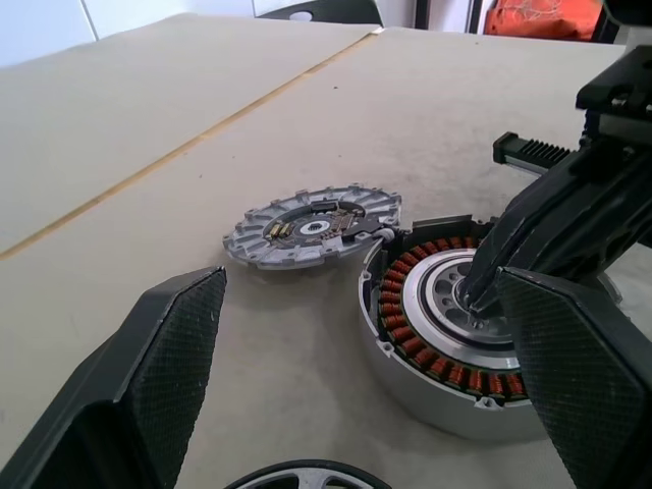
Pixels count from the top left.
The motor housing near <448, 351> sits 134 mm from the camera.
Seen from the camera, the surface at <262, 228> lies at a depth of 213 mm.
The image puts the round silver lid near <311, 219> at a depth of 218 mm.
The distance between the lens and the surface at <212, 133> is 345 mm.
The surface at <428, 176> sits 267 mm from the camera.
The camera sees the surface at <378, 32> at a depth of 590 mm.
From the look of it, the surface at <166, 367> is 67 mm from the camera.
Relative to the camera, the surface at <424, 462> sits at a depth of 127 mm.
